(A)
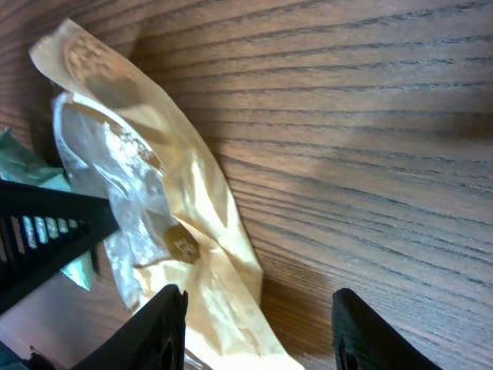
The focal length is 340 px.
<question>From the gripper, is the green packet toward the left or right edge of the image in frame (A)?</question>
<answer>left</answer>
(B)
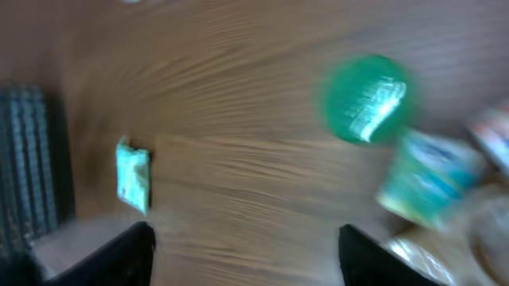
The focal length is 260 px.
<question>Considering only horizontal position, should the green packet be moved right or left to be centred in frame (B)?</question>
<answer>left</answer>
